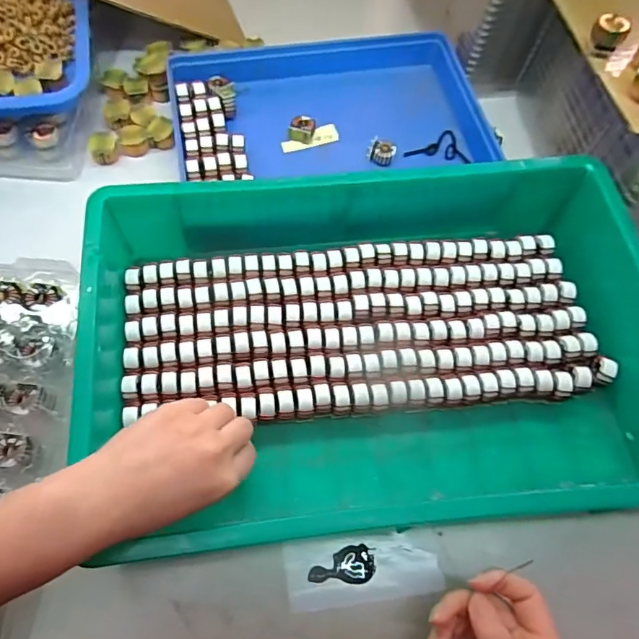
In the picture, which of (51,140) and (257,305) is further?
(51,140)

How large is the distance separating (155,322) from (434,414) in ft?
0.811

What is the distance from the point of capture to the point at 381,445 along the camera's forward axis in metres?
0.375

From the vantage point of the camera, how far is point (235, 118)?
539 millimetres

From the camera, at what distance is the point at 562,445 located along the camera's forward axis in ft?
1.293

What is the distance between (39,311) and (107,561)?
0.691ft

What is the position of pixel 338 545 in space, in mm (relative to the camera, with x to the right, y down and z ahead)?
(14, 172, 337)

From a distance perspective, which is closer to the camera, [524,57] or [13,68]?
[13,68]

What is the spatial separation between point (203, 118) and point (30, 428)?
351mm

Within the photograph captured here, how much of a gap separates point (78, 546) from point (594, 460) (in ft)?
1.263

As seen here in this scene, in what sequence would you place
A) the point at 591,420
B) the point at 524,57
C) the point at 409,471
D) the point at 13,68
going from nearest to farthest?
the point at 409,471 < the point at 591,420 < the point at 13,68 < the point at 524,57

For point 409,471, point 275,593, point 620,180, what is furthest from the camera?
point 620,180

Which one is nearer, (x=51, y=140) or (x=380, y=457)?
(x=380, y=457)

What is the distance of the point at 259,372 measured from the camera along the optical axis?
372 mm

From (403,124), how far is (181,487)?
469 mm

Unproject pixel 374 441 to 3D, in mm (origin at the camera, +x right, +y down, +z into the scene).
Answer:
(43, 102, 376)

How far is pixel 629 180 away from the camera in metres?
0.447

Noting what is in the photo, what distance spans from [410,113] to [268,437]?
0.408 metres

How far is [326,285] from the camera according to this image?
41.7 centimetres

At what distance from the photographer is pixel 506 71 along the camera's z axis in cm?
59.8

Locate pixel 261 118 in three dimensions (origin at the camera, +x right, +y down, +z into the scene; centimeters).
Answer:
(-6.9, -22.3, 55.2)

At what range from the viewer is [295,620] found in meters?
0.311

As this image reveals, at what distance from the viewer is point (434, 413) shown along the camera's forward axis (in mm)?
395
